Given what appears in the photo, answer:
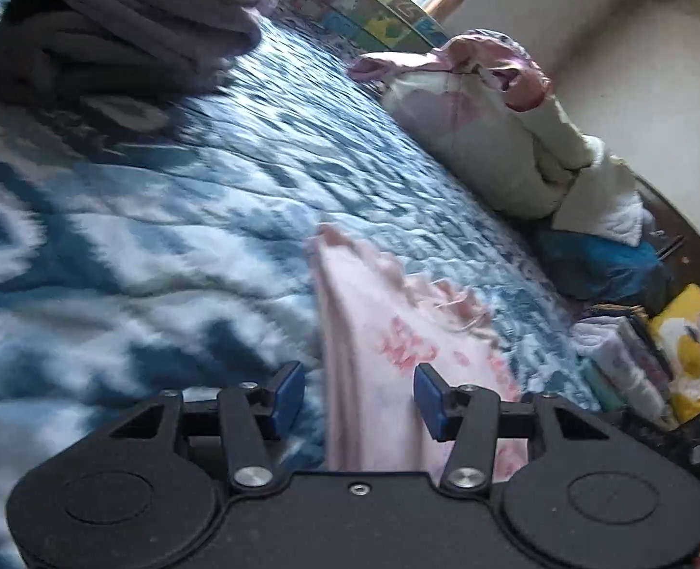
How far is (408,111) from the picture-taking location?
88.8 cm

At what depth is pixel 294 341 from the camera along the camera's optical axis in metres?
0.171

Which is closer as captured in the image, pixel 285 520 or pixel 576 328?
pixel 285 520

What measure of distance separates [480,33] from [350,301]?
880mm

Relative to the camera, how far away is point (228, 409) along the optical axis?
0.087 meters

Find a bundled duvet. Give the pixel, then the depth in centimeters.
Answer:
(493,131), 78.8 centimeters

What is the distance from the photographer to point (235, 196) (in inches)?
8.54

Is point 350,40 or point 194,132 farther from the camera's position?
point 350,40

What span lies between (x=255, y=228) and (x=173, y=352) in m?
0.103

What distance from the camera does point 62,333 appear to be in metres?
0.096

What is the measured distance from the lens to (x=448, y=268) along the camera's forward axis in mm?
390

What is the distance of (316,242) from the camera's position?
234 mm

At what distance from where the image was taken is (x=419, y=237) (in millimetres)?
392

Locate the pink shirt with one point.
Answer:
[387, 344]

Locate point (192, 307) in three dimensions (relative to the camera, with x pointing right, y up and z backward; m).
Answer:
(-0.068, -0.010, -0.145)

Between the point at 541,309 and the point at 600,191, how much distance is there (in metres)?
0.604

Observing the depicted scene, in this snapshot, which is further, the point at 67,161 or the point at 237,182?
the point at 237,182

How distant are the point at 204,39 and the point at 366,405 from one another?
0.275m

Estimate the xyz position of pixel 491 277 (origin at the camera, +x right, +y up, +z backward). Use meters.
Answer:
(0.205, 0.011, -0.498)
